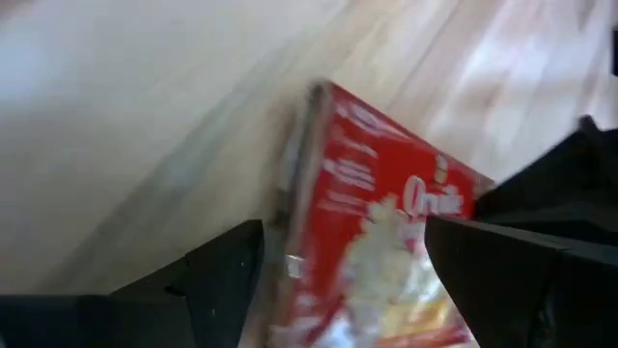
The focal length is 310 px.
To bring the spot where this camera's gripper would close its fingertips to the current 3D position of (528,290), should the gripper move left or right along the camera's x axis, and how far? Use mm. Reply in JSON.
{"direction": "right", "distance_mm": 31}

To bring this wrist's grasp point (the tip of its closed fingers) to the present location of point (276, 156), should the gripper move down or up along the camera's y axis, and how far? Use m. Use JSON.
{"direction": "up", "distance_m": 0.025}

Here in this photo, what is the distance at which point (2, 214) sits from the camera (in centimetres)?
6.1

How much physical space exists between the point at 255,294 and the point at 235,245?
24mm

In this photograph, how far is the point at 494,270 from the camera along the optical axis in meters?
0.068

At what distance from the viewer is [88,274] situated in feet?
0.233

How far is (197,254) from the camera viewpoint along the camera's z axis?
3.10 inches

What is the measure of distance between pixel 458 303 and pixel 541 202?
0.366ft

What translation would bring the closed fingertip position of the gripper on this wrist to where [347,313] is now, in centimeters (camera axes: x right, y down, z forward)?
(0.3, 3.0, 0.2)

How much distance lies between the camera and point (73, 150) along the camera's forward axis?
0.218ft

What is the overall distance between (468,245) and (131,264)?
84mm

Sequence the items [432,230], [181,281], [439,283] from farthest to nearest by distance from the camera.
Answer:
[439,283], [432,230], [181,281]

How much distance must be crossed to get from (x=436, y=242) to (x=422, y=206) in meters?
0.041

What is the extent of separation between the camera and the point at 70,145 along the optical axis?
0.216 feet

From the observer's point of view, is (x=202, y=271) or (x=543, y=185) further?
(x=543, y=185)

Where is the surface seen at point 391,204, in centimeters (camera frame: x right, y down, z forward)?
(3.1, 1.1, 12.1)

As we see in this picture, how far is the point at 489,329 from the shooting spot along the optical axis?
0.236 ft

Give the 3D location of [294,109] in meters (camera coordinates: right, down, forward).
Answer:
(-0.005, -0.021, 0.099)

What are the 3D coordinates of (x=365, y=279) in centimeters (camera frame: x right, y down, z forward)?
(2.0, 3.8, 11.6)

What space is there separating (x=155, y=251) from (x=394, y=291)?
0.092m

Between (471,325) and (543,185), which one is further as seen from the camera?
(543,185)

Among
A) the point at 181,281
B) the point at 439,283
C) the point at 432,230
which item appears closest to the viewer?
the point at 181,281

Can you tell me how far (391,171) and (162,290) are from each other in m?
0.087

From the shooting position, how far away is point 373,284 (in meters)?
0.119

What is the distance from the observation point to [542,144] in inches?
8.84

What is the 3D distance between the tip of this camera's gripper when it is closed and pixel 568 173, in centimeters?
13.4
